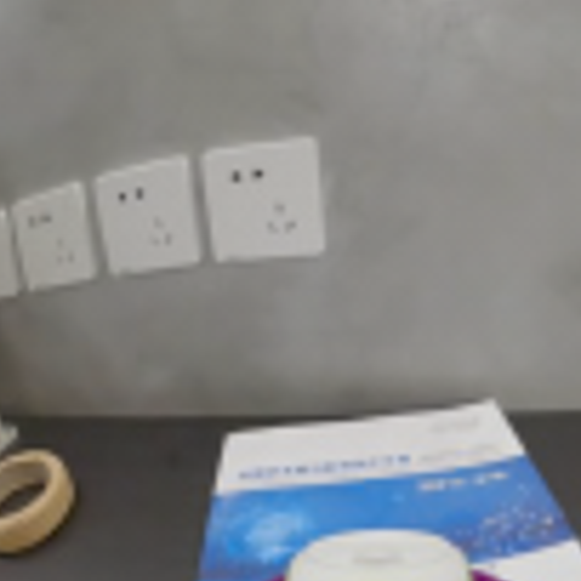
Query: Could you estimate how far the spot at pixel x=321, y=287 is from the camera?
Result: About 15.5 inches.
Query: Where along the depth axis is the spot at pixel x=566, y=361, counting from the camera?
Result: About 14.3 inches.
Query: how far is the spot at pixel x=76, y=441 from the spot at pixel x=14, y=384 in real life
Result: About 5.0 inches.
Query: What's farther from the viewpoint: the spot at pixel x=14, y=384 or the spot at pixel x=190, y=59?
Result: The spot at pixel x=14, y=384.
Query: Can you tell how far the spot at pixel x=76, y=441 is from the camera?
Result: About 17.8 inches.
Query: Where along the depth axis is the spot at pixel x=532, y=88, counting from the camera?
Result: About 12.3 inches.
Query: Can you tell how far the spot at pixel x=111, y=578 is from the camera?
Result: About 10.8 inches.
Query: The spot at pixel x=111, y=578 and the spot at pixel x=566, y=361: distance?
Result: About 15.2 inches.
